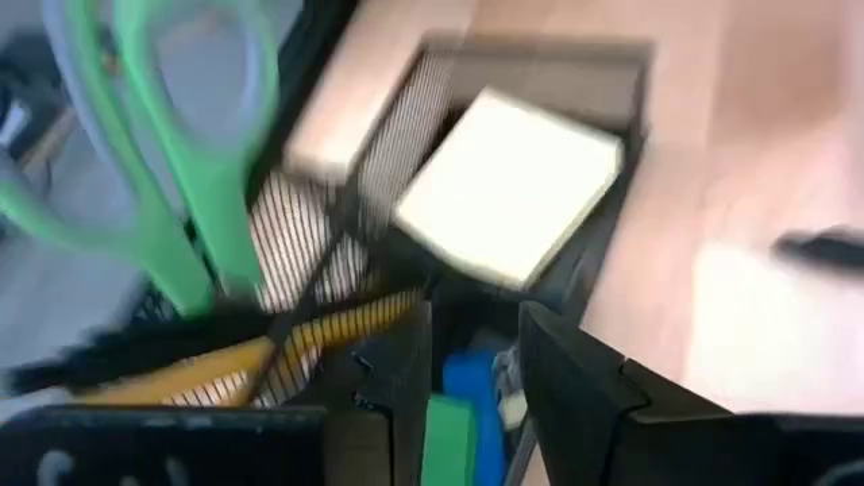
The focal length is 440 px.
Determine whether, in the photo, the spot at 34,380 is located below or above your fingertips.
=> Below
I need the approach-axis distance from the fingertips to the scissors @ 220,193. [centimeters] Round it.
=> 3cm
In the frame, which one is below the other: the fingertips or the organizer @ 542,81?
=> The fingertips
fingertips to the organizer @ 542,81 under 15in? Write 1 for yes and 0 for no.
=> 1
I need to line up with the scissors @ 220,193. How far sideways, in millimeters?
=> Left: 72mm
